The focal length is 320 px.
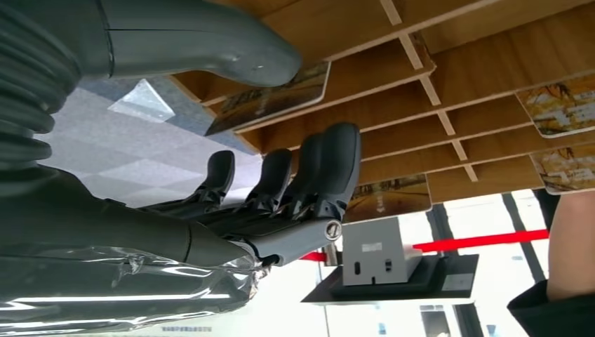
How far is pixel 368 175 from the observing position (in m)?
0.258

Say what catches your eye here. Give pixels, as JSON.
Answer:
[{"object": "card", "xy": [273, 106]}]

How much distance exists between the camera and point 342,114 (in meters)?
0.212

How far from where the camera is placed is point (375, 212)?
0.239 metres
